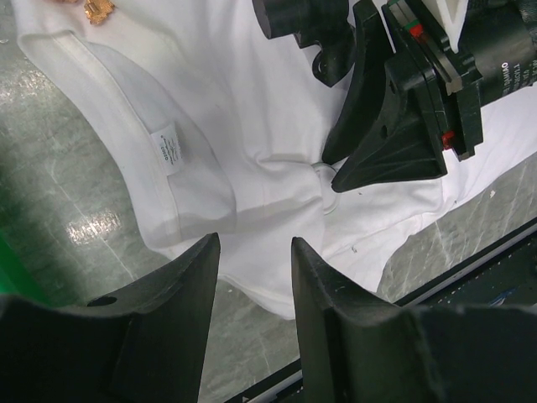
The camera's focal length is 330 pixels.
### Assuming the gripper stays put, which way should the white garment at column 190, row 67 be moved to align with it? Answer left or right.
Right

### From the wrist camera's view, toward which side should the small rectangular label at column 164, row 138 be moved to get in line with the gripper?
Right

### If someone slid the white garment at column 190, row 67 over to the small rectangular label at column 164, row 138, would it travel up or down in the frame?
Down

